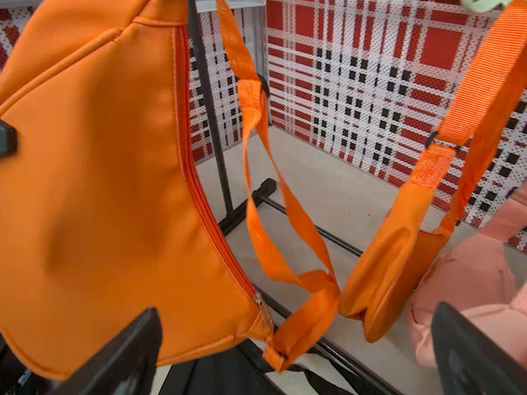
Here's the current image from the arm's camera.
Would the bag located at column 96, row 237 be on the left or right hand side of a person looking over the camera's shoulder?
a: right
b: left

b

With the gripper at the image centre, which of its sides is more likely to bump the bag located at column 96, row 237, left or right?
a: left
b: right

a

